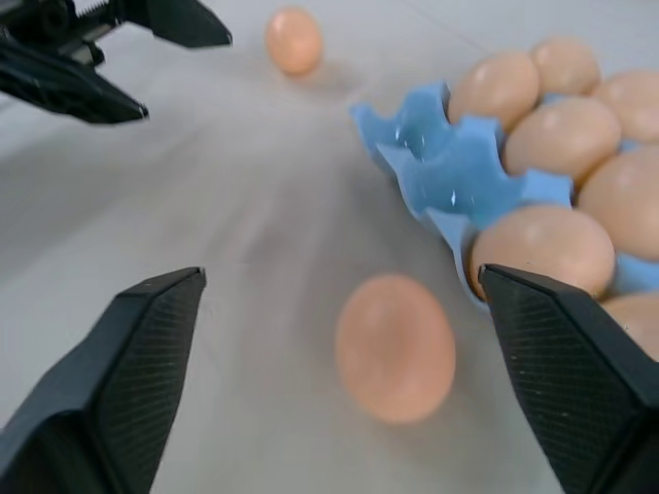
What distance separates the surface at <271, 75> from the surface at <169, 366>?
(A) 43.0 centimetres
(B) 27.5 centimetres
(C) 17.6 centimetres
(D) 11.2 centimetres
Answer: (B)
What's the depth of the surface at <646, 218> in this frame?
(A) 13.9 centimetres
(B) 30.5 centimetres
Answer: (A)
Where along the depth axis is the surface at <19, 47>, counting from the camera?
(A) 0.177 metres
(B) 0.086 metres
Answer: (A)
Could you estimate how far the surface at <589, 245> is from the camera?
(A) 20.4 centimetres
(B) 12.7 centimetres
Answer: (B)
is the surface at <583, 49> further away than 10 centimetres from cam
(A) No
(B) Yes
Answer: (B)
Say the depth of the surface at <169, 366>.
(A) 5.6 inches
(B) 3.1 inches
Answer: (B)
